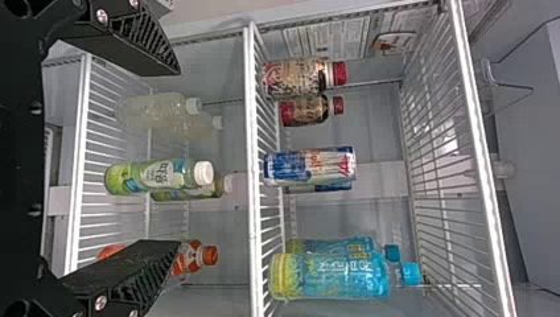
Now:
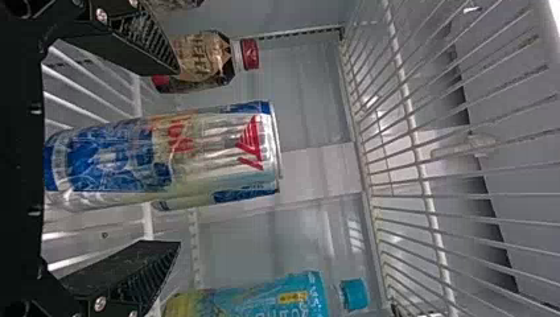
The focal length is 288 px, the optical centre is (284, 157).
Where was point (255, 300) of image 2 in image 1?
[334, 246]
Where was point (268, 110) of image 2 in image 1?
[351, 150]
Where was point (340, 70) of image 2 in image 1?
[398, 109]
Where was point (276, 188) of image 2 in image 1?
[350, 186]
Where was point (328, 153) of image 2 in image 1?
[385, 167]
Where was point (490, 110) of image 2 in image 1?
[512, 144]
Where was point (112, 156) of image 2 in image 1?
[290, 166]
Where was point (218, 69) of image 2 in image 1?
[319, 115]
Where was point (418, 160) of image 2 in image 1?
[437, 177]
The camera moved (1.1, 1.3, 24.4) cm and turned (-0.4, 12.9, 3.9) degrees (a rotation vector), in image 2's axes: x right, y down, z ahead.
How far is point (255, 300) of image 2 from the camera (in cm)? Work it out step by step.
Match in image 1: (334, 246)
Lens distortion: small
Without the rotation = (334, 246) rotated by (0.4, -12.9, -3.9) degrees = (274, 241)
Disparity in y = 241 − 300 = -59 px
Pixels from centre = 241 − 157 = 84 px
Depth = (focal length × move down − pixels from centre × move ahead) / disparity = (288 × 1.3 − 84 × 24.4) / (-59) = (374.4 − 2049.6) / (-59) = -1675.2 / (-59) = 28.4 cm
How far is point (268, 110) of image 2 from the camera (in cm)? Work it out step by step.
Match in image 1: (351, 150)
Lens distortion: small
Without the rotation = (351, 150) rotated by (0.4, -12.9, -3.9) degrees = (284, 146)
Disparity in y = 146 − 110 = 36 px
Pixels from centre = 146 − 157 = -11 px
Depth = (focal length × move down − pixels from centre × move ahead) / disparity = (288 × 1.3 − (-11) × 24.4) / 36 = (374.4 − (-268.4)) / 36 = 642.8 / 36 = 17.9 cm
